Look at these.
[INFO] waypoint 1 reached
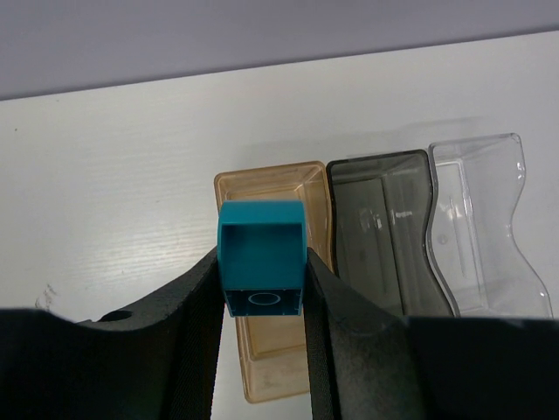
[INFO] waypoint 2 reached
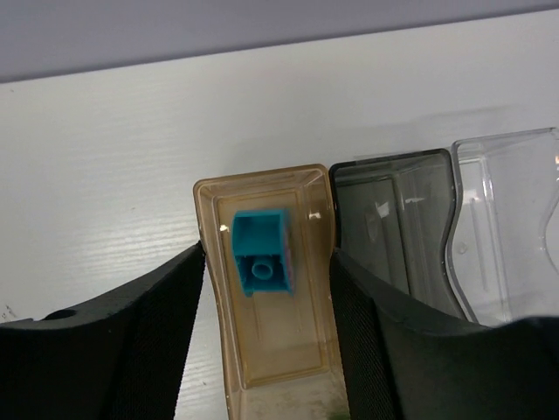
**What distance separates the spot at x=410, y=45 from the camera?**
Around 28.4 cm.

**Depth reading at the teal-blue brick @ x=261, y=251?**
Around 22.0 cm.

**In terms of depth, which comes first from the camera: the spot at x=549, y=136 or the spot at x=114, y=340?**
The spot at x=114, y=340.

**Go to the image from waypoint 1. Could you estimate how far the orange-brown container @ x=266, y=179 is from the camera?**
Around 26.1 cm.

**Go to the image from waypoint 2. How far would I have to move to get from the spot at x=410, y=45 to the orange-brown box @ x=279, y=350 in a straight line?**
Around 27.0 cm.

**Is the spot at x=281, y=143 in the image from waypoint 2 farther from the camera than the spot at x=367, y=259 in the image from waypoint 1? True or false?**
False.

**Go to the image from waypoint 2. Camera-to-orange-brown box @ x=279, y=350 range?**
Around 26.4 cm.

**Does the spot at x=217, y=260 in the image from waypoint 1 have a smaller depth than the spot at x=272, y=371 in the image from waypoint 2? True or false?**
True.

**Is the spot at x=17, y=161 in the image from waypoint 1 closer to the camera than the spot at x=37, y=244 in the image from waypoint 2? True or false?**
False.

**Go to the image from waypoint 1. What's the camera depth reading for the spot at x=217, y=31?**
Around 25.4 cm.

